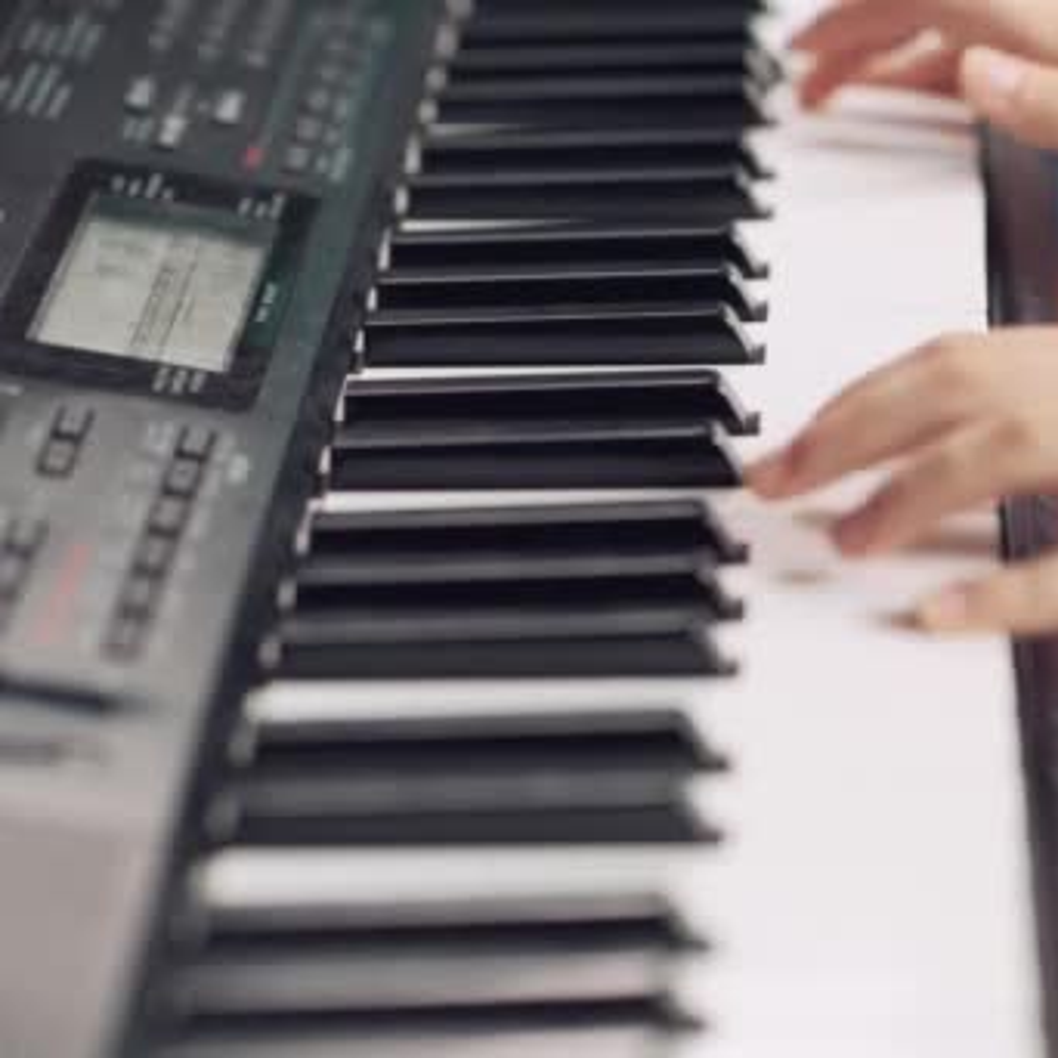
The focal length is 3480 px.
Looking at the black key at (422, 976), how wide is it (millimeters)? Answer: The black key at (422, 976): about 12 millimeters.
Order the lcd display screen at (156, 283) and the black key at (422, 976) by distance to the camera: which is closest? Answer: The closer one is the black key.
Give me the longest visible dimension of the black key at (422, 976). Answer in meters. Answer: 0.084 meters.
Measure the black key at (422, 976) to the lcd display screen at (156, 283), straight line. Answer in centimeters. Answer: About 18.7 centimeters.
